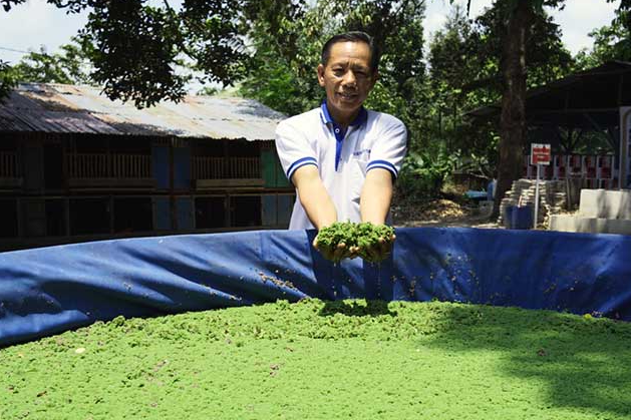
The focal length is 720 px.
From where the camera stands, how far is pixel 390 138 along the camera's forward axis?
322cm

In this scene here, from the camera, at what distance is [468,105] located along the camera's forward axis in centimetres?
2234

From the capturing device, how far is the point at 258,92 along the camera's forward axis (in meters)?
26.2

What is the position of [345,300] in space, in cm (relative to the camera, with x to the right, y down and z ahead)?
(15, 45, 356)

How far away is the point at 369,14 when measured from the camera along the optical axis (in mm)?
12306

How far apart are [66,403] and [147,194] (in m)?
9.86

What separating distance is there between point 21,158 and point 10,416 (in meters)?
9.19

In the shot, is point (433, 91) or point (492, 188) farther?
point (433, 91)

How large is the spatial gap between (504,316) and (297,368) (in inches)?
46.4

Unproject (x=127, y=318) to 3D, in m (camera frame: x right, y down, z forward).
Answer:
(-0.85, 0.49, 3.25)

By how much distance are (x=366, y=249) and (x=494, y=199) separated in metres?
12.2

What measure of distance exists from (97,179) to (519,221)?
6735mm

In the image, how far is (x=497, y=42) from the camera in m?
17.4

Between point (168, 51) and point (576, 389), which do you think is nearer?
point (576, 389)

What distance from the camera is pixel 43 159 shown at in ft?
35.3

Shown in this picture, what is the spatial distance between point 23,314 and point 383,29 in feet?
36.2

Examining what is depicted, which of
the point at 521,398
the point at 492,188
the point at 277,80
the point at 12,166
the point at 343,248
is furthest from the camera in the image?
the point at 277,80

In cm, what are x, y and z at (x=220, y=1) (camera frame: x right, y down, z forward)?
(-117, -255, 901)

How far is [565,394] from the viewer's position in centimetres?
218

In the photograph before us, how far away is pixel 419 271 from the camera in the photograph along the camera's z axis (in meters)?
3.67

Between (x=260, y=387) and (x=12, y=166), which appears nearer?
(x=260, y=387)

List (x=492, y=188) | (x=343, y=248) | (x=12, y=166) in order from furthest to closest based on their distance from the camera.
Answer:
(x=492, y=188), (x=12, y=166), (x=343, y=248)

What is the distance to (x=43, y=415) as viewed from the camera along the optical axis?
2.04 meters
